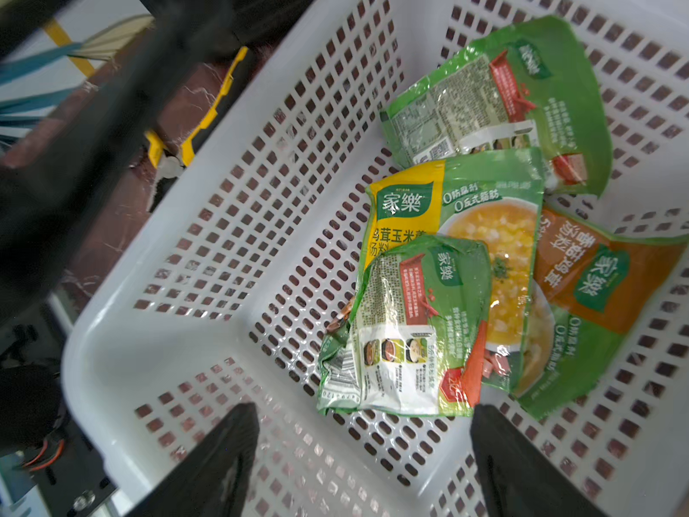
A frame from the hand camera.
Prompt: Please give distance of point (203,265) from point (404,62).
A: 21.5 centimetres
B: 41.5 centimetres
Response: A

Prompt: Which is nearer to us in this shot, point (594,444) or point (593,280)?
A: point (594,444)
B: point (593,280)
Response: A

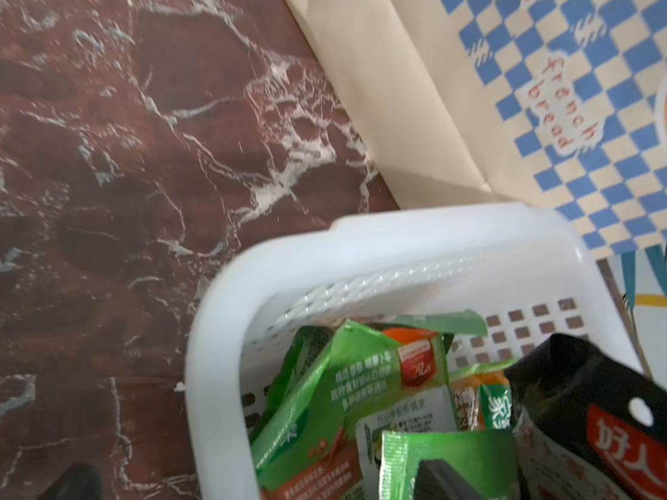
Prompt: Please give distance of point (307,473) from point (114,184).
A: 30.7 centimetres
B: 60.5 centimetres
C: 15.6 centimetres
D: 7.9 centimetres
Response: C

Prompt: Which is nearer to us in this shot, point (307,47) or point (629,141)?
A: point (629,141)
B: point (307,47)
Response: A

